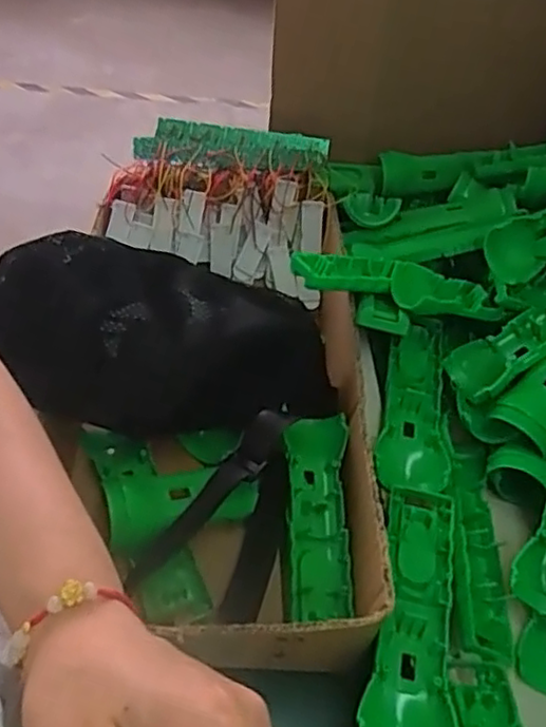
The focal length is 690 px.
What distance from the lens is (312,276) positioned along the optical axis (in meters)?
0.523

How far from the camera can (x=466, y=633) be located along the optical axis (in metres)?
0.446

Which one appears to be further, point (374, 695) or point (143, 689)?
point (374, 695)

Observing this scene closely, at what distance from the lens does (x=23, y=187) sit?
1711 mm

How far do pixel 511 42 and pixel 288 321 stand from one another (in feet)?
1.473

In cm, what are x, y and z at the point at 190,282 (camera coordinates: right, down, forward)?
(-6.4, -6.4, 51.7)

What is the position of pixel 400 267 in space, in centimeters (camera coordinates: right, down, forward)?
(9.8, -7.8, 54.3)

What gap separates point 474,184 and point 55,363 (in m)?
0.413

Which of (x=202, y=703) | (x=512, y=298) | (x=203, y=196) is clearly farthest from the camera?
(x=203, y=196)

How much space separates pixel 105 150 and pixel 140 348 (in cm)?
144.3

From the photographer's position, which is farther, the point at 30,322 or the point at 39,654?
the point at 30,322

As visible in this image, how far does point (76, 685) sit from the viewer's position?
0.760 feet

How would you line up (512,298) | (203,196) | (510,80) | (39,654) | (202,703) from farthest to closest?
(510,80)
(203,196)
(512,298)
(39,654)
(202,703)

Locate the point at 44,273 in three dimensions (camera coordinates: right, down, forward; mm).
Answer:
(-150, -60, 440)

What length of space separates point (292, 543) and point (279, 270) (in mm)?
261

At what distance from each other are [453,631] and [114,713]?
0.283 metres

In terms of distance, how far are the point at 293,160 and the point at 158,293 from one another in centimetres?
22.9

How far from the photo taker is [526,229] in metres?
0.530

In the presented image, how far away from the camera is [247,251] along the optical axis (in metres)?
0.628

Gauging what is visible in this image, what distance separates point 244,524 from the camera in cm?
49.7

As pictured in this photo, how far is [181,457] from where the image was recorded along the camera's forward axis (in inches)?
20.93

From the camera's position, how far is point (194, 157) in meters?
0.620

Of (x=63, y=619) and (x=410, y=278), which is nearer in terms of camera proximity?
(x=63, y=619)
